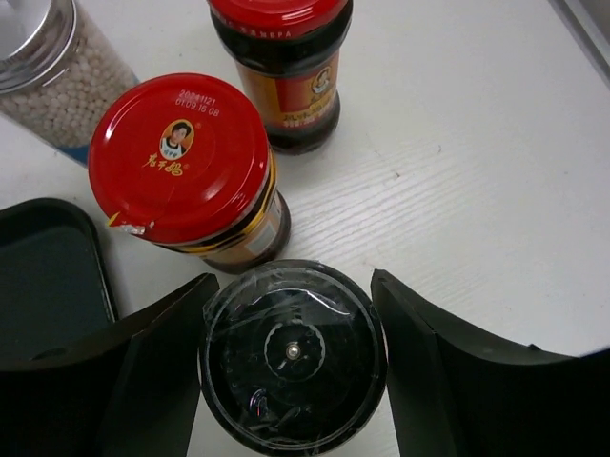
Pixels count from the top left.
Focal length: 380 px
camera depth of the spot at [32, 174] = 276 mm
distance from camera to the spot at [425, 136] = 276 mm
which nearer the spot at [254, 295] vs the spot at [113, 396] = the spot at [113, 396]
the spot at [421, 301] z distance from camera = 107 mm
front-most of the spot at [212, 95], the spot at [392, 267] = the spot at [212, 95]
